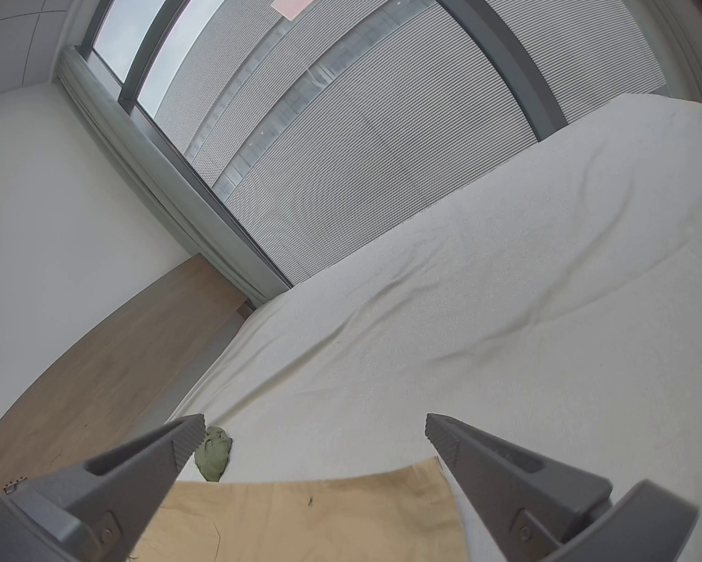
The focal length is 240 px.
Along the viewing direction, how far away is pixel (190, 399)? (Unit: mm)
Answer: 695 mm
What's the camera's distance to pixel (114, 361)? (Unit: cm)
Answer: 61.6 cm
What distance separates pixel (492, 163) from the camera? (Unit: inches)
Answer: 32.6 in
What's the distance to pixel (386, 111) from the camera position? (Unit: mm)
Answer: 831 mm
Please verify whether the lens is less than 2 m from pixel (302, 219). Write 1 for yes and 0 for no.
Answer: 1
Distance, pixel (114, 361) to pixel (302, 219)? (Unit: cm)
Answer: 103.4 cm
